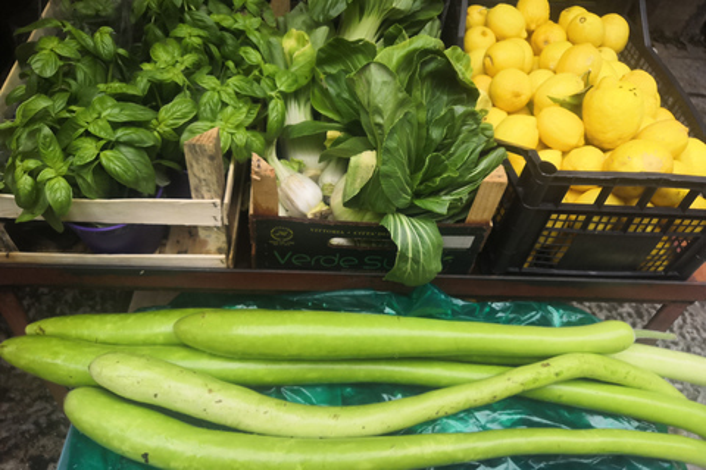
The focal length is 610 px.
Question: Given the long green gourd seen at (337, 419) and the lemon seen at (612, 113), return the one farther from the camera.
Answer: lemon

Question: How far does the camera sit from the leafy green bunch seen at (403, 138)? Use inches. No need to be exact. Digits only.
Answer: 28

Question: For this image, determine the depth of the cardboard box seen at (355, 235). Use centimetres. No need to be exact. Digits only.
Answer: 80

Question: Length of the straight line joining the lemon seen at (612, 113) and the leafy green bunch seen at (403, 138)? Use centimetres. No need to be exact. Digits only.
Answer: 34

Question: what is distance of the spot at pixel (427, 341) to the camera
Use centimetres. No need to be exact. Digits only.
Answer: 75

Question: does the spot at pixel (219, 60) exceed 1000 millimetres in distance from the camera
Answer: no

